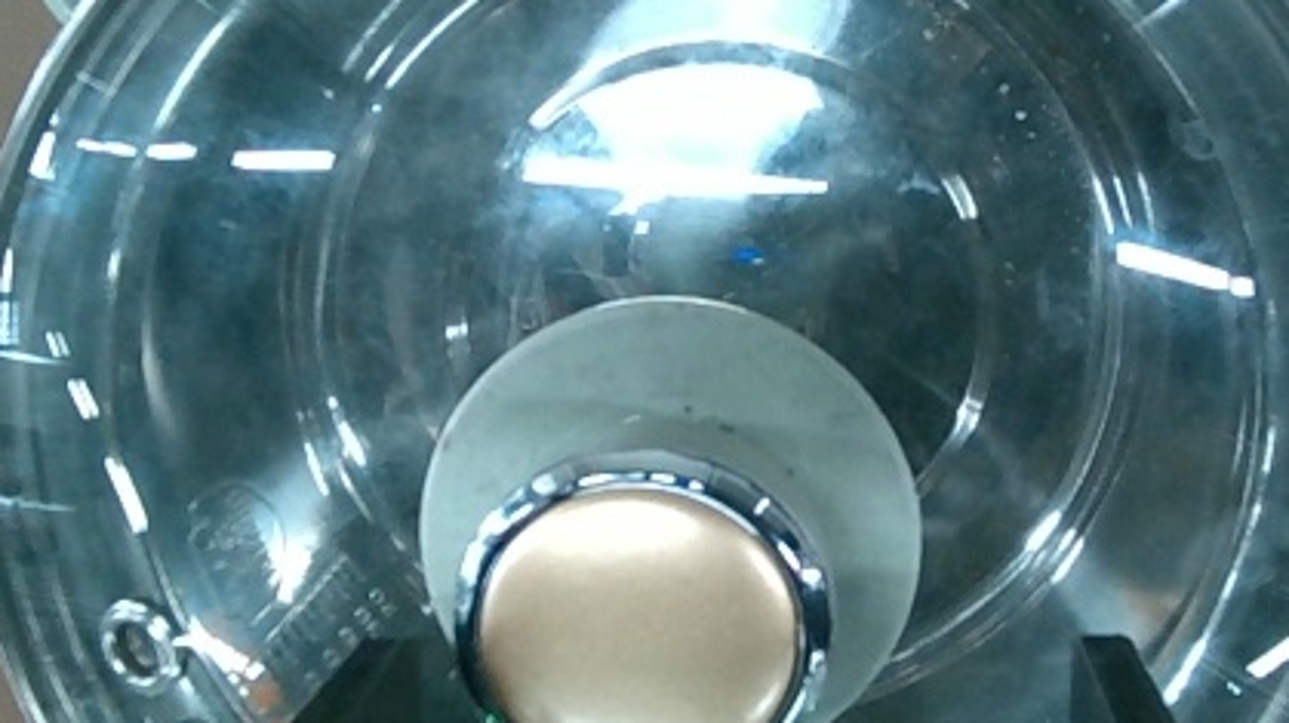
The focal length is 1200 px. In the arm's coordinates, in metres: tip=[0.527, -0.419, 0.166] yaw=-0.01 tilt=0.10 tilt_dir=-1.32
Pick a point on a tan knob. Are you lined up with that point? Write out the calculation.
Tan knob: pixel (638, 619)
Where the gripper would land: (746, 670)
Gap right in the picture ≈ -0.011 m
Gap up in the picture ≈ 0.019 m
Picture right, in the arm's axes = (cos(yaw), sin(yaw)) = (cos(-0.01), sin(-0.01)) = (1.000, -0.010)
Picture up, in the arm's axes = (-sin(yaw), cos(yaw)) = (0.010, 1.000)
Move = gap right × picture right + gap up × picture up = -0.011 × (1.000, -0.010) + 0.019 × (0.010, 1.000) = (-0.011, 0.019) m
Goal = tip + move = (0.527, -0.419) + (-0.011, 0.019) = (0.516, -0.400) m
Distance to move = √((-0.011)² + 0.019²) = 0.022 m
Lined up (within 0.02 m)? 0.022 ≥ 0.02, so no
